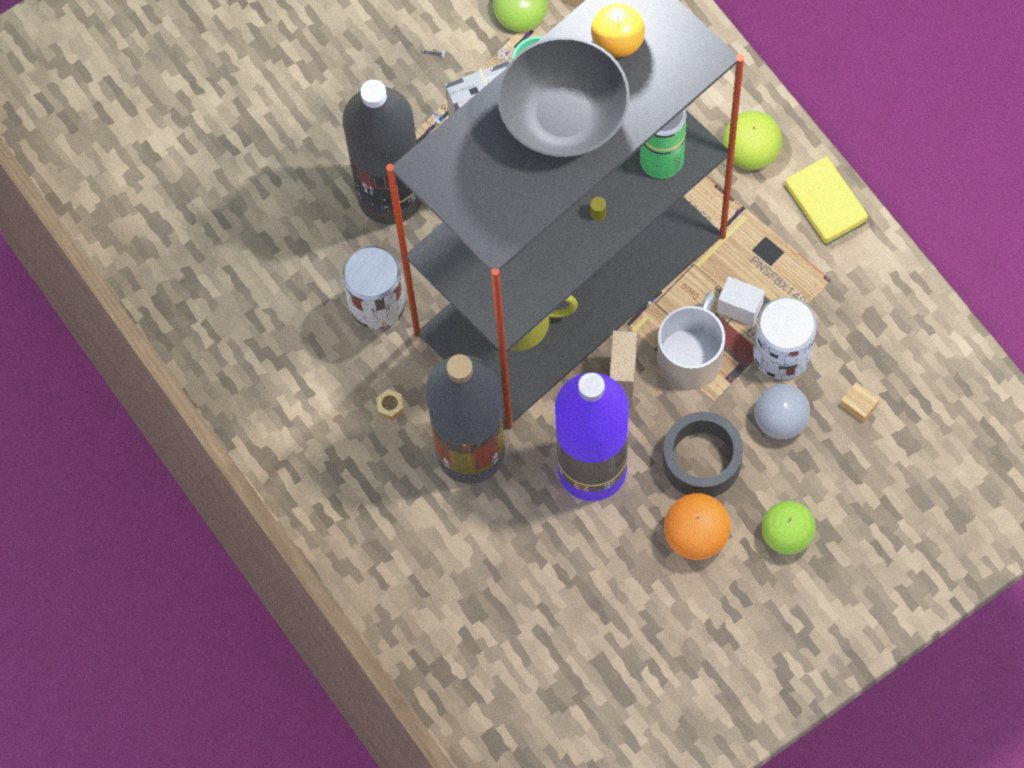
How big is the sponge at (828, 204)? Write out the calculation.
Real size ~ 10.3 cm
Endpoints: (804, 169), (847, 232)
Apparent size = sqrt((847 - 804)**2 + (232 - 169)**2) = 76 px
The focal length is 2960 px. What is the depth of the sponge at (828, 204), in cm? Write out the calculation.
Depth = focal length * real size / apparent size = 2960 * 10.3 / 76 = 401.2 cm
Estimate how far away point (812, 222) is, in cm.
383.8
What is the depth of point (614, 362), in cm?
369.5
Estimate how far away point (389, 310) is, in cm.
377.1
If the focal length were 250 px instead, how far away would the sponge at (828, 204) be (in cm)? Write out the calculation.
Depth = focal length * real size / apparent size = 250 * 10.3 / 76 = 33.9 cm
